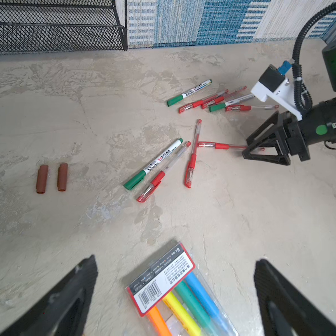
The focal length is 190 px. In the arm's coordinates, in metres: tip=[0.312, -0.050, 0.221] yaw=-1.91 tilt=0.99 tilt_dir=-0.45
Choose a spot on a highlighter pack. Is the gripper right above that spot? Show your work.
Highlighter pack: pixel (164, 278)
Going straight down, the gripper lands at: (150, 274)
Gap right in the picture ≈ 0.019 m
Gap up in the picture ≈ -0.006 m
Picture right, in the arm's axes = (cos(yaw), sin(yaw)) = (cos(-1.91), sin(-1.91)) = (-0.333, -0.943)
Picture up, in the arm's axes = (-sin(yaw), cos(yaw)) = (0.943, -0.333)
Move = gap right * picture right + gap up * picture up = 0.019 * (-0.333, -0.943) + (-0.006) * (0.943, -0.333) = (-0.012, -0.016) m
Goal = tip + move = (0.312, -0.050) + (-0.012, -0.016) = (0.300, -0.066) m
Distance to move = sqrt((-0.012)^2 + (-0.016)^2) = 0.02000 m
Lined up (within 0.02 m)? 0.02000 >= 0.02, so no
